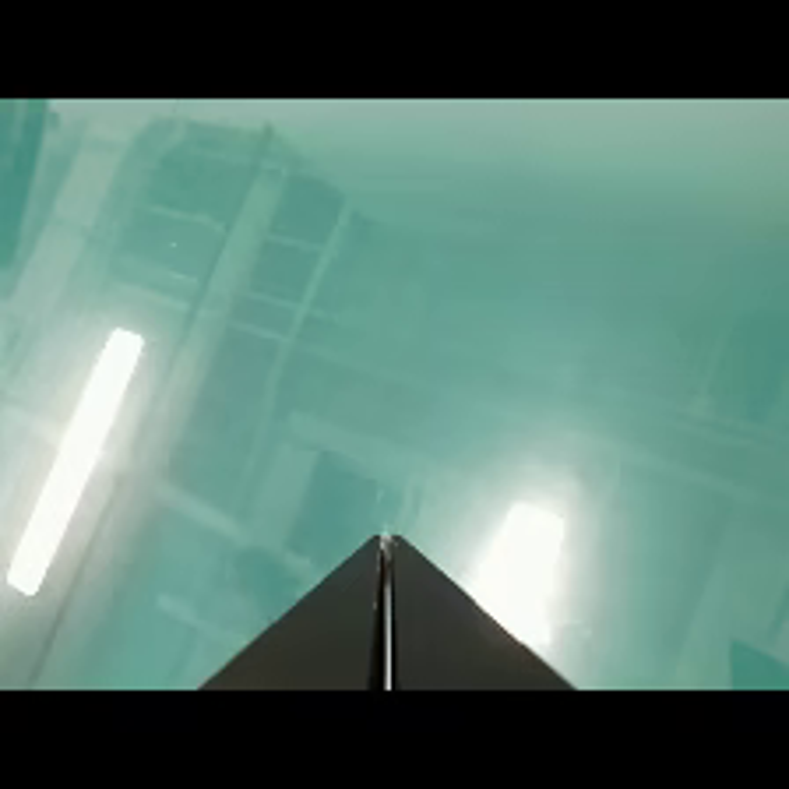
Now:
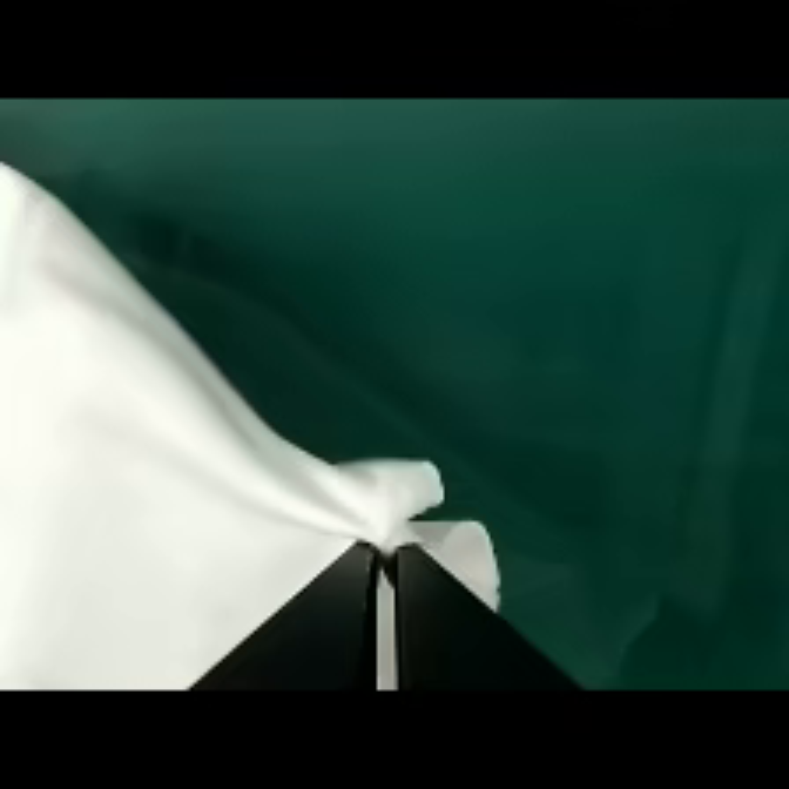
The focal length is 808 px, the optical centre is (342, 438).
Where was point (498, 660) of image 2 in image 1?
on the gripper
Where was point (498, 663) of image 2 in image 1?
on the gripper
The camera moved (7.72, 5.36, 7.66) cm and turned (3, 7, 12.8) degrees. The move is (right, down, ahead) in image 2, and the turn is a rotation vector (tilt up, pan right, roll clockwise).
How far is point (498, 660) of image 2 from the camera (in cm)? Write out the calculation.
Match in image 1: it moves with the camera, so can't triangulate
Depth ≈ 11.2 cm
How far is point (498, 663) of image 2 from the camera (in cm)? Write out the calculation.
Match in image 1: it moves with the camera, so can't triangulate
Depth ≈ 11.1 cm
